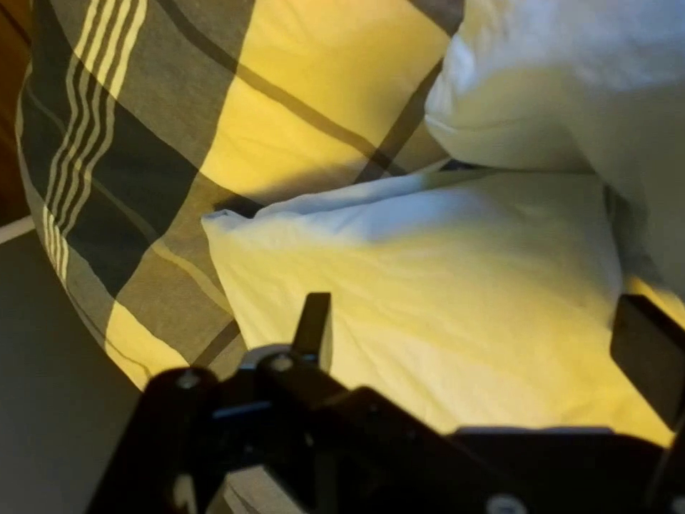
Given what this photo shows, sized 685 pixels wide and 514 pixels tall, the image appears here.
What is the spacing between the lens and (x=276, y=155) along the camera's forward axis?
0.27m

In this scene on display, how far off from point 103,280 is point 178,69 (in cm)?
20.4

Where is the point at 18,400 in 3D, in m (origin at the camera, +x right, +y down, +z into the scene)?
(-0.771, 0.342, 1.295)

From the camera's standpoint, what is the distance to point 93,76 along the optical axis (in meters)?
0.31

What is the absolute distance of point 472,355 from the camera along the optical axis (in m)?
0.23

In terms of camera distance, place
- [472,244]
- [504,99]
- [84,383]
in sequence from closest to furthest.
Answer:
[504,99] < [472,244] < [84,383]

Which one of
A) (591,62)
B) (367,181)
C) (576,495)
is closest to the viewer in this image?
(576,495)

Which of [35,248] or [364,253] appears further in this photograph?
[35,248]

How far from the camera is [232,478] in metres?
0.43

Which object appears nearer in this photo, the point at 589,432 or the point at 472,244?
the point at 589,432

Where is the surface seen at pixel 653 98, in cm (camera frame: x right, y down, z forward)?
(6.9, -3.5, 11.3)

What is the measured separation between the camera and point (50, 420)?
4.272 feet

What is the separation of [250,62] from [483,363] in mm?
167

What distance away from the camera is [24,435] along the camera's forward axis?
1.26 metres

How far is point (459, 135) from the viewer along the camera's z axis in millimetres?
161

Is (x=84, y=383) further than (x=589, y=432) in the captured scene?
Yes

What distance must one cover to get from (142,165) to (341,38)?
0.17 metres

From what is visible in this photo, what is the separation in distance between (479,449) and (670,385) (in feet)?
0.22

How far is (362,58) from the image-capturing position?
0.684 ft

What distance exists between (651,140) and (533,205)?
2.30 inches

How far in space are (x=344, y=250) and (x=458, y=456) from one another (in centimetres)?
15.7

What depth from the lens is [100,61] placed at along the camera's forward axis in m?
0.30

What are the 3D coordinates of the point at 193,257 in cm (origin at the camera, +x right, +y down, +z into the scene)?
(-9.5, 0.0, 34.1)
